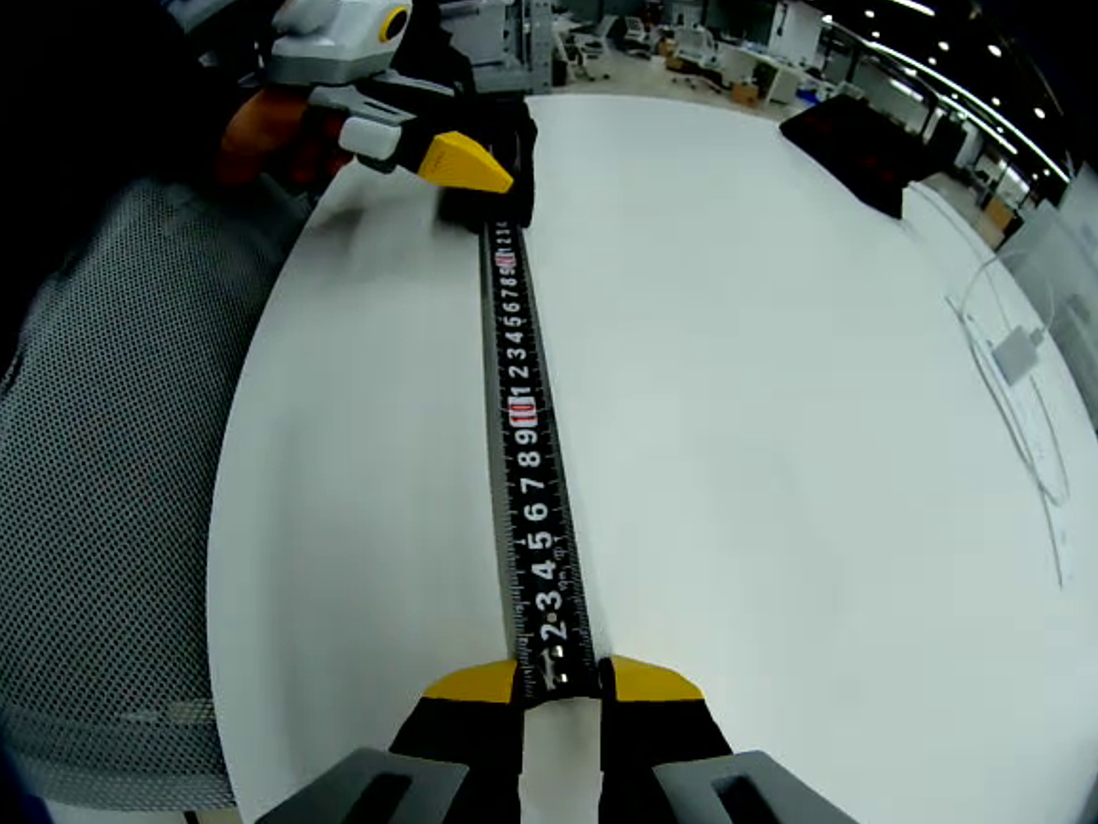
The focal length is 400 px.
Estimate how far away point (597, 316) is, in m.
0.18
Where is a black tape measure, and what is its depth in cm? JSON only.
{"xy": [540, 557], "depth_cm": 11.9}
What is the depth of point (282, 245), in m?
0.24
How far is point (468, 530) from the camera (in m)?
0.14
